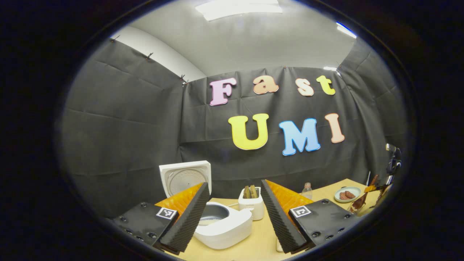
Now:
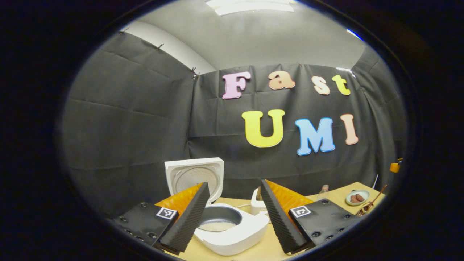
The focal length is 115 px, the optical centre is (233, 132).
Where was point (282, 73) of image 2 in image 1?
[266, 77]
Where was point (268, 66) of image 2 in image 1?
[253, 71]
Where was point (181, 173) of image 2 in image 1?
[173, 175]
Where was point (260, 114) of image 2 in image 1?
[245, 118]
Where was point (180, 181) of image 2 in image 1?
[173, 182]
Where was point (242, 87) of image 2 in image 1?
[228, 93]
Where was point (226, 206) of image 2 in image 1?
[215, 204]
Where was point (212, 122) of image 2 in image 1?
[201, 128]
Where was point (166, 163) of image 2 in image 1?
[160, 166]
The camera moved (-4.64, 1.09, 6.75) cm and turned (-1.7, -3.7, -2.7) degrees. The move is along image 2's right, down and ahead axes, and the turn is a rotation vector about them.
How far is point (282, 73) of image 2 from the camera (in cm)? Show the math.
Match in image 1: (266, 77)
Lens distortion: too large to triangulate
Depth ≈ 94.3 cm
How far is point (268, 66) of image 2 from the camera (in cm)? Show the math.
Match in image 1: (253, 71)
Lens distortion: too large to triangulate
Depth ≈ 101.5 cm
